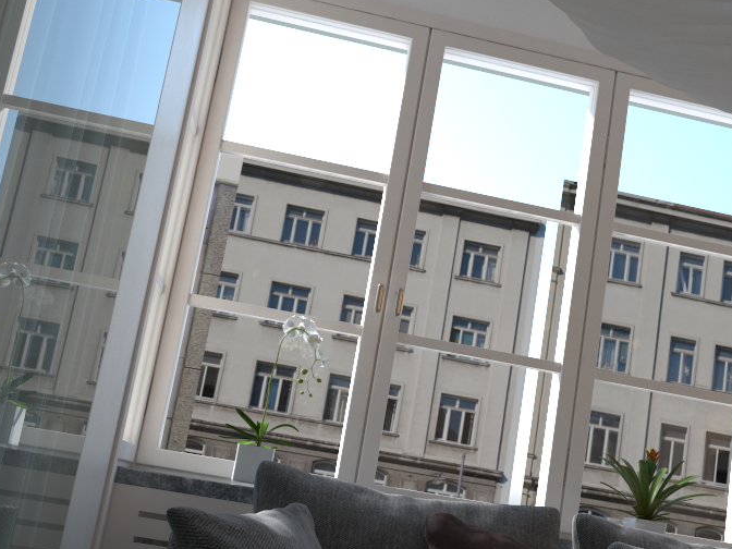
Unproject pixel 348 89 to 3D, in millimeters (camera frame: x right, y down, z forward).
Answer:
(-545, -5731, 30413)

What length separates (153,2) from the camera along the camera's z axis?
77.0 inches

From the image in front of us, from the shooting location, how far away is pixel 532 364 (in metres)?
3.22

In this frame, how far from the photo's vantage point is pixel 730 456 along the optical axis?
4895 cm

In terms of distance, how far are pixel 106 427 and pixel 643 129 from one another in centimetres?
2685

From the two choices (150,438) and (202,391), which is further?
(202,391)

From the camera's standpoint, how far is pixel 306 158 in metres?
3.28

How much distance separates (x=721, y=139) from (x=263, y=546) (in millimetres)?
26600

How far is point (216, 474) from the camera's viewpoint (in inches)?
118

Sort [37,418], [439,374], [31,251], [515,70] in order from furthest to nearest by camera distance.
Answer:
1. [439,374]
2. [515,70]
3. [37,418]
4. [31,251]

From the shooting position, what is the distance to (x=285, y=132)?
30.8 meters

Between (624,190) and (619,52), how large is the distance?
27.2 m

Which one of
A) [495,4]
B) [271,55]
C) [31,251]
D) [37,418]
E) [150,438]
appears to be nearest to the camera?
[31,251]

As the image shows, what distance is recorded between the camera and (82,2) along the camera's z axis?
4.64ft

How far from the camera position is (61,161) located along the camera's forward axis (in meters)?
1.46

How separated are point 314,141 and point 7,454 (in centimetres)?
2954

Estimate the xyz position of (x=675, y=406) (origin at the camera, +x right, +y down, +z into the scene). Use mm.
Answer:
(16655, 7103, 50808)

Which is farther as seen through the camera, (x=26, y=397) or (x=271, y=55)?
(x=271, y=55)

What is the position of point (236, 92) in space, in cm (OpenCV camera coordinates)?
(-405, -573, 3092)

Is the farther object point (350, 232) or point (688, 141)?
point (350, 232)

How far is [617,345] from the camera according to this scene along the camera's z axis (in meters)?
52.8

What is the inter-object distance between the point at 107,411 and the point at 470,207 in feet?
189

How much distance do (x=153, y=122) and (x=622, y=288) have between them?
5331cm
